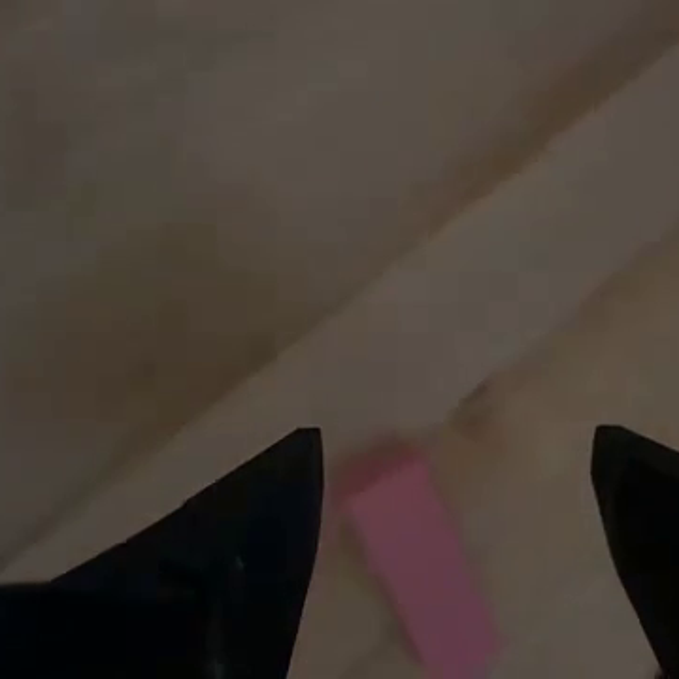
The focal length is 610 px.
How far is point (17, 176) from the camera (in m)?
0.14
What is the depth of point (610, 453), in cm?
9.3
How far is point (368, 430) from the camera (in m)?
0.18
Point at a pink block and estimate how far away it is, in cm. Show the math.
Location: (417, 566)
Opposite edges: (380, 583), (463, 547)
Span in the image = sqrt((463 - 380)**2 + (583 - 547)**2) = 90 px
True span ~ 3.0 cm
Distance = focal length * true span / span in the image = 610 * 3.0 / 90 = 20.3 cm
